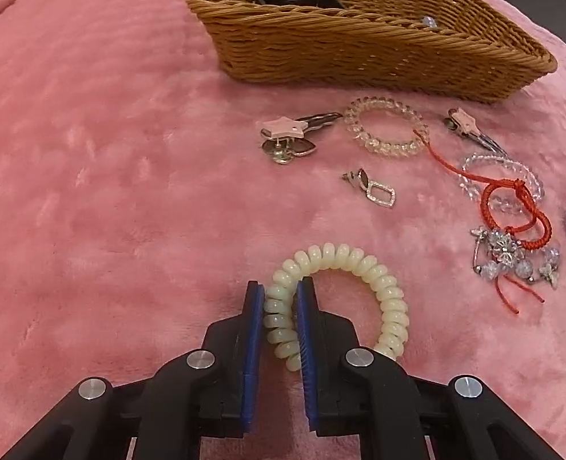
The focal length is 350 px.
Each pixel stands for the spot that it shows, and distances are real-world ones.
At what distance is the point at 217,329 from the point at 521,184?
0.184m

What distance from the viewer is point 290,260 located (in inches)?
5.31

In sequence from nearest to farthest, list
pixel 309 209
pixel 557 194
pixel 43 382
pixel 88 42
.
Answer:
pixel 43 382 < pixel 309 209 < pixel 557 194 < pixel 88 42

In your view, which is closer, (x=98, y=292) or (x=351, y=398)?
(x=351, y=398)

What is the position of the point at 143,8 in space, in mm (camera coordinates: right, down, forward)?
(-141, -218, 280)

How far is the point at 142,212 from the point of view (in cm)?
14.3

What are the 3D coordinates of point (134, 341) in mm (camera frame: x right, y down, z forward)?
(-51, 39, 110)

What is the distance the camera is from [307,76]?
209 millimetres

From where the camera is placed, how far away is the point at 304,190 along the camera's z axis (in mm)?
162

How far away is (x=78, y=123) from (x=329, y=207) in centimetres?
14.9

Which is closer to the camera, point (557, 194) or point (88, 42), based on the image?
point (557, 194)

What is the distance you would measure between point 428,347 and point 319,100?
0.506ft

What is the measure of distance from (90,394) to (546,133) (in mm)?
341

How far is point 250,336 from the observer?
90 mm

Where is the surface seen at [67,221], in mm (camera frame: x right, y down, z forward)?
(-95, -2, 134)

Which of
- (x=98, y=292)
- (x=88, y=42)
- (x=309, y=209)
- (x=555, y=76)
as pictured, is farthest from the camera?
(x=555, y=76)

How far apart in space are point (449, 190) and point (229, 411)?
160 mm

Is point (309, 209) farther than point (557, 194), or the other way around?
point (557, 194)

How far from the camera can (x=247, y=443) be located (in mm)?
97

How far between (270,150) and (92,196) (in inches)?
3.54

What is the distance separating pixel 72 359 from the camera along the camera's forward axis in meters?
0.102

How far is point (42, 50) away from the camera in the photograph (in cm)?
22.4

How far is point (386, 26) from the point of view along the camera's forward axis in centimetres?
16.1
